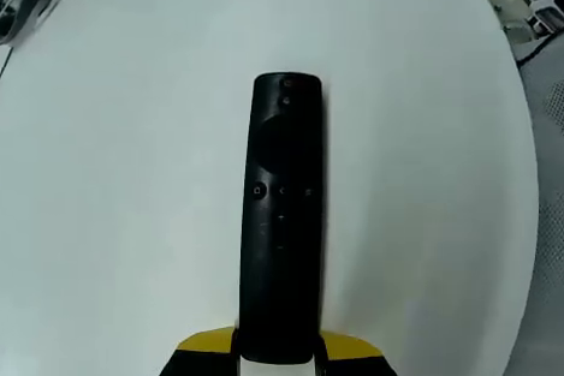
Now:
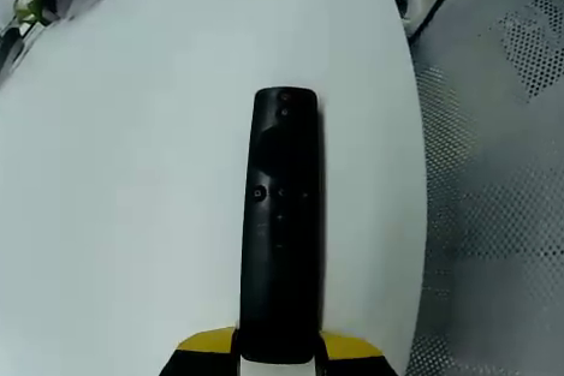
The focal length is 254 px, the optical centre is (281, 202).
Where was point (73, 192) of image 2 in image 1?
[186, 177]
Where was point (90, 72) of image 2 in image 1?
[182, 21]
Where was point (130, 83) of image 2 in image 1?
[262, 43]
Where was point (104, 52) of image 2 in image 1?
[197, 0]
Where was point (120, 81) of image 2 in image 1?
[243, 37]
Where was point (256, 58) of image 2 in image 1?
[417, 55]
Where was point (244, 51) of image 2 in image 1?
[402, 43]
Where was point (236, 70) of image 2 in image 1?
[402, 63]
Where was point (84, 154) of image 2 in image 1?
[200, 125]
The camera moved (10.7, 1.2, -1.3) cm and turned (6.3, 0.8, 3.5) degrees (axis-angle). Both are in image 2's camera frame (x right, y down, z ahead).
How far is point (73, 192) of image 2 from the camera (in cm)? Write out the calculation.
Match in image 1: (186, 177)
Lens distortion: too large to triangulate
Depth: about 15.1 cm
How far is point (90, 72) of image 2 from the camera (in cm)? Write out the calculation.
Match in image 1: (182, 21)
Lens distortion: too large to triangulate
Depth: about 18.2 cm
